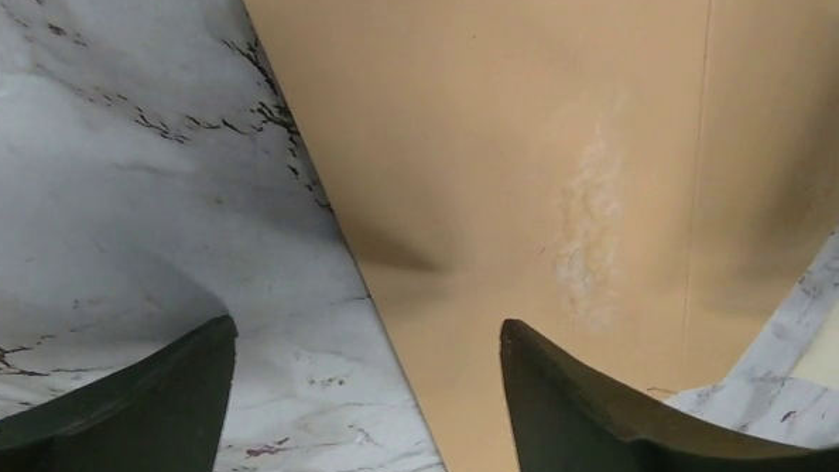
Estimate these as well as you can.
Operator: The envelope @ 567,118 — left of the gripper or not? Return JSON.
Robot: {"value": false}
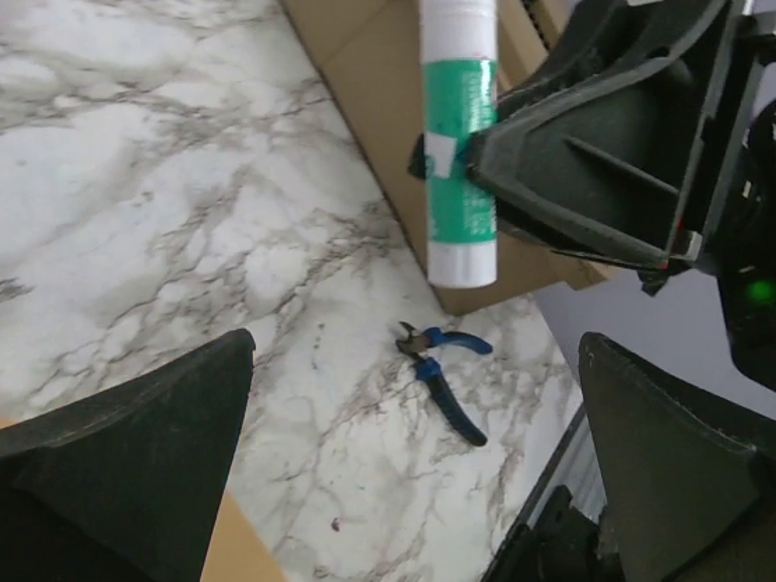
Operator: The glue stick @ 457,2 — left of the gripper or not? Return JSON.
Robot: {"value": false}
